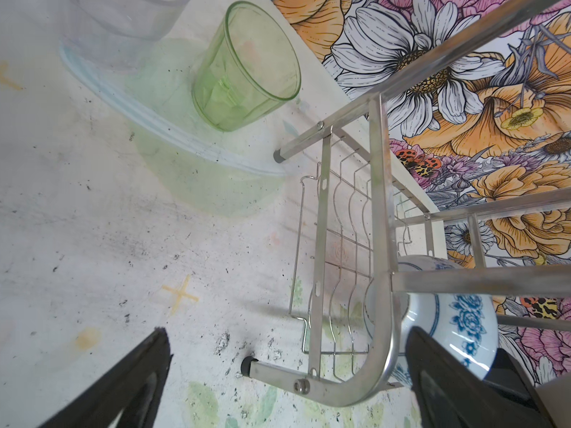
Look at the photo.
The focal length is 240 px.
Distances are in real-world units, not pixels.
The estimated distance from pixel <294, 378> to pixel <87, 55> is 28.6 centimeters.
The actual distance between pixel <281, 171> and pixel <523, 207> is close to 36.7 centimeters.
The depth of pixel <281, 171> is 32.3 centimeters.
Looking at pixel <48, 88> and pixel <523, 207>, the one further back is pixel <523, 207>.
